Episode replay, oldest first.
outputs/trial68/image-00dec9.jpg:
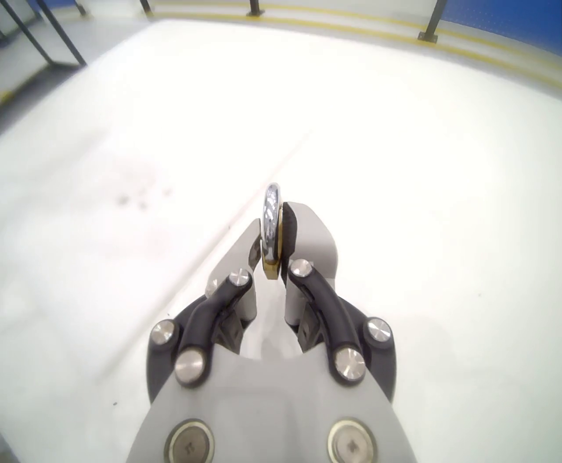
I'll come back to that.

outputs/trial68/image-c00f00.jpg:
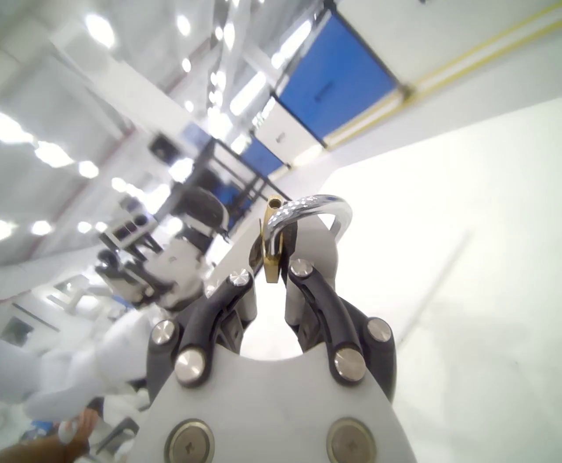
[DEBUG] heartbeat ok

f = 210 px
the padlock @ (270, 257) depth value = 11.1 cm
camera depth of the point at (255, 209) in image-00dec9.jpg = 19.4 cm
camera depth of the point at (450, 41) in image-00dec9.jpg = 129.9 cm
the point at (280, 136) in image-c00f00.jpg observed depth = 356.8 cm
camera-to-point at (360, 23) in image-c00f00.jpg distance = 168.0 cm
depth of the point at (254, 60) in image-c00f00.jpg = 431.1 cm
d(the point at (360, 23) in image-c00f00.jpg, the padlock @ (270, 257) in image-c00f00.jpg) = 244.8 cm
